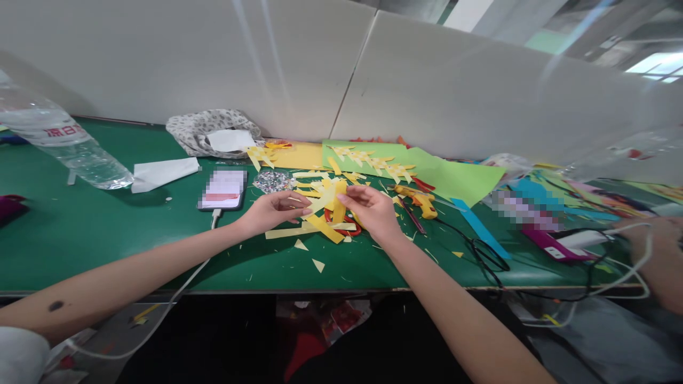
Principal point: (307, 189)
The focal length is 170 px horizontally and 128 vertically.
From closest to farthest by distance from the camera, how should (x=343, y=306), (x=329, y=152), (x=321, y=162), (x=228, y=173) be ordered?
(x=228, y=173) → (x=321, y=162) → (x=329, y=152) → (x=343, y=306)

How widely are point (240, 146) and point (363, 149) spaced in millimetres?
406

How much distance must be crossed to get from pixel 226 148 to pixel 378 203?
398mm

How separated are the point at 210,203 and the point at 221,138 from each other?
0.822ft

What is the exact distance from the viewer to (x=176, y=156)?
66.6cm

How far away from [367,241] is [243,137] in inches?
19.17

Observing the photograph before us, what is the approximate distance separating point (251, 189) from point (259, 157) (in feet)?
0.44

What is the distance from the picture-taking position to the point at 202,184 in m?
0.36

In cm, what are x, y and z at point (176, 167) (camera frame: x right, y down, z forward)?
(-31.5, -7.1, 40.2)

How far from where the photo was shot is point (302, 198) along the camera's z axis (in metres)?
0.27

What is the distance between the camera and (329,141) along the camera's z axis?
60.7 cm

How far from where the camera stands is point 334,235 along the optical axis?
29.5cm

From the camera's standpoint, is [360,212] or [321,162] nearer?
[360,212]

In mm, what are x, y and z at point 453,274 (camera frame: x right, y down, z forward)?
(261, 198, 297)

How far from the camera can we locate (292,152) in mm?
547

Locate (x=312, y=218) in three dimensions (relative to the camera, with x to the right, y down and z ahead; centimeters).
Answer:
(0.9, 6.4, 28.5)

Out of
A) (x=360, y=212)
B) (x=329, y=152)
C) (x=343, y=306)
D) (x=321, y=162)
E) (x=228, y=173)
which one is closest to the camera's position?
(x=360, y=212)

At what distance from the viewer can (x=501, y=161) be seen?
1.544 ft

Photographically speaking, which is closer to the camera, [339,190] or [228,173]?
[339,190]

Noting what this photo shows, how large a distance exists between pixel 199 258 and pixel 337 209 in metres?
0.22

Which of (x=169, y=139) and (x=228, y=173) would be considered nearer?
(x=228, y=173)

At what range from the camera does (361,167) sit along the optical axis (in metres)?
0.52

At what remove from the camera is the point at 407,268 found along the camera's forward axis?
22.5cm
